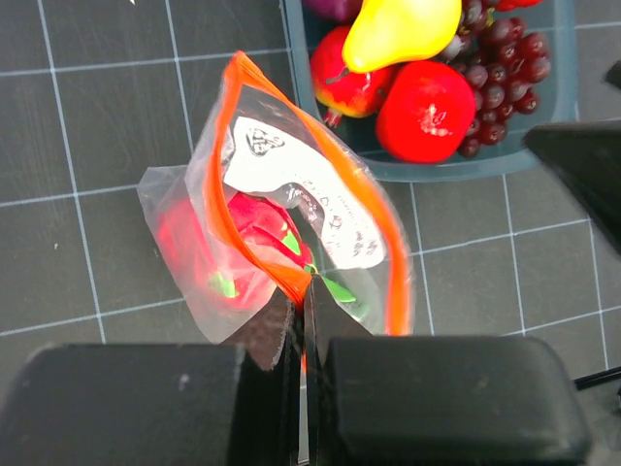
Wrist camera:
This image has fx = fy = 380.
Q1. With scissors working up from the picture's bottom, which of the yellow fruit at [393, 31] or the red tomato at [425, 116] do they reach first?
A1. the red tomato

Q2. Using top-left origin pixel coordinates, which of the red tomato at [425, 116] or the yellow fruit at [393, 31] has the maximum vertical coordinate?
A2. the red tomato

